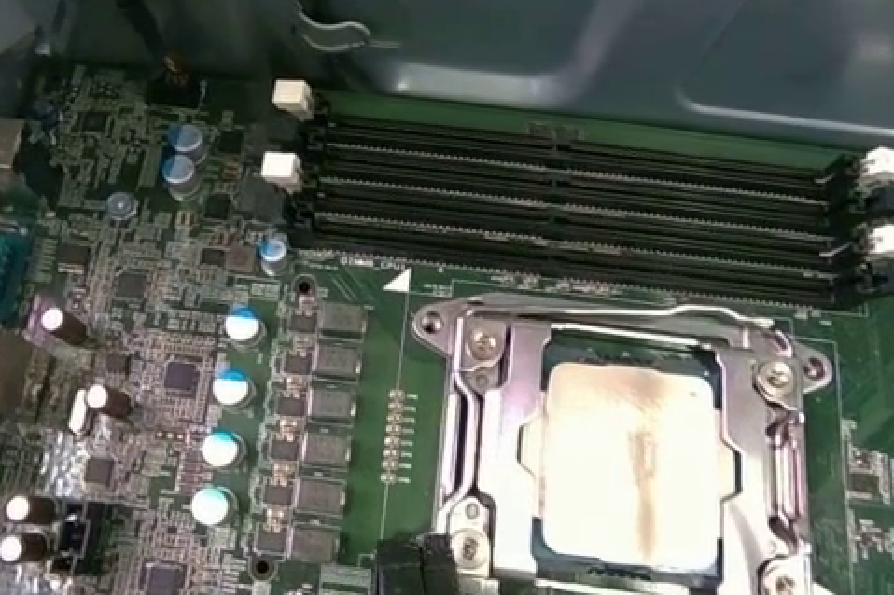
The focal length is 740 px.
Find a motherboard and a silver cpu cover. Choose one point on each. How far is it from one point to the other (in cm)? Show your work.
Motherboard: at (256, 441), depth ≈ 17.2 cm
Silver cpu cover: at (622, 487), depth ≈ 16.3 cm
Difference in the image plane ≈ 8.2 cm
Depth difference = 17.2 - 16.3 = 0.9 cm
Distance = sqrt(difference in the image plane^2 + depth difference^2) = sqrt(8.2^2 + 0.9^2) = 8.2 cm
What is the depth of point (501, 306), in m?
0.180
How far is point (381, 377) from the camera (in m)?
0.177
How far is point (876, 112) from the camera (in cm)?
18.7
